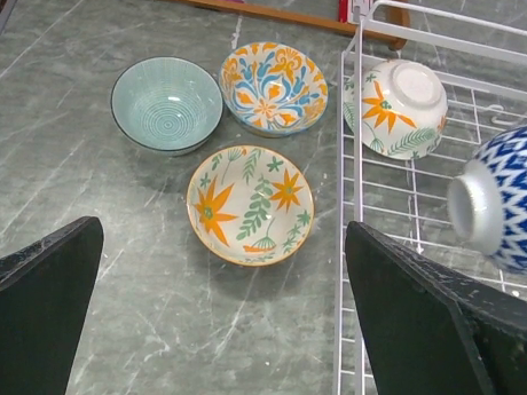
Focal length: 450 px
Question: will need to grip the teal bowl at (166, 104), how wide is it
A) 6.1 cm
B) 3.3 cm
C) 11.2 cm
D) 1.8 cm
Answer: C

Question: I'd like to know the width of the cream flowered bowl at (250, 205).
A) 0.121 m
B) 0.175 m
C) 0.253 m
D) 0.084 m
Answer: A

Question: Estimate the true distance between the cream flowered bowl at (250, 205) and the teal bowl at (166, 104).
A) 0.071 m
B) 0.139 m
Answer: B

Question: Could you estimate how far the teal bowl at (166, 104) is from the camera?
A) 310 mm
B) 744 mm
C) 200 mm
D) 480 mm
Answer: D

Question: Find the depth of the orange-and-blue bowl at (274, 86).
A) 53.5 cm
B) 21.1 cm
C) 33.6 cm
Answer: A

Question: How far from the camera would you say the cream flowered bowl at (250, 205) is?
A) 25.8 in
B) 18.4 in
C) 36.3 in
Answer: B

